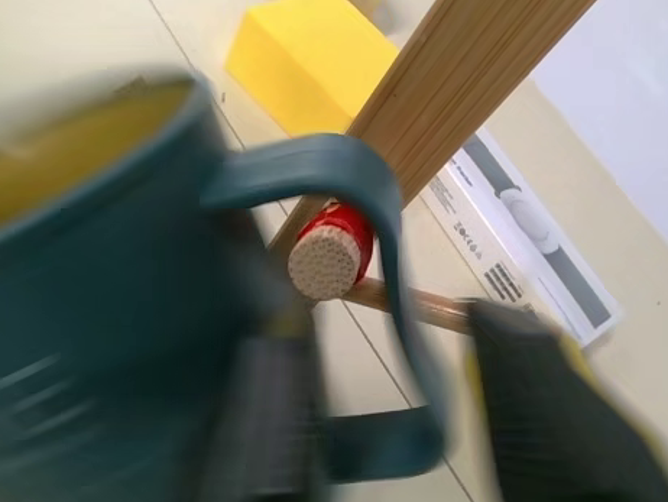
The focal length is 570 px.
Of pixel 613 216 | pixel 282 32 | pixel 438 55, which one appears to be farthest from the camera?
pixel 613 216

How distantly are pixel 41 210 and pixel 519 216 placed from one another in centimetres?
36.1

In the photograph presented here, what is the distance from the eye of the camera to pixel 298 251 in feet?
0.323

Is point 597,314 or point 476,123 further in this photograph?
point 597,314

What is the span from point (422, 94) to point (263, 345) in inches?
2.87

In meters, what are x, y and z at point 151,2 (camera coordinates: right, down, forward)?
(-0.123, -0.168, 0.389)

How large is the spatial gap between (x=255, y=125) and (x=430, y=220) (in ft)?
0.417

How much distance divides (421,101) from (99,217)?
0.081 metres

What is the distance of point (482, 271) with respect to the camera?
36.3 cm

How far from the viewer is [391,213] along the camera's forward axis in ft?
0.291

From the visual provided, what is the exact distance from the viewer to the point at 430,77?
0.123 m

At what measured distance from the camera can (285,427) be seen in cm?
6.3

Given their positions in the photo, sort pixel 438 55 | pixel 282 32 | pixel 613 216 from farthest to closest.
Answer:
pixel 613 216 → pixel 282 32 → pixel 438 55

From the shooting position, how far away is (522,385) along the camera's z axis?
0.235 ft

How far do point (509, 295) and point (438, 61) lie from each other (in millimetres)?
259

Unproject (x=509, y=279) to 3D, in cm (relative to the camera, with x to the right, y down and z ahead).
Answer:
(10.9, 1.8, 35.3)

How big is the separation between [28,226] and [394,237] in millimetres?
50

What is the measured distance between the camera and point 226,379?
76mm

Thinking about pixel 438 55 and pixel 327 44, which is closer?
pixel 438 55

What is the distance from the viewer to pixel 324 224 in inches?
3.97

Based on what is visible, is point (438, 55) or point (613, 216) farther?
point (613, 216)

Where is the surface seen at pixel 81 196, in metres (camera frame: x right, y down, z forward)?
(-0.029, -0.006, 0.066)

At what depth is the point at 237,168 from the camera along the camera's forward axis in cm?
8.1
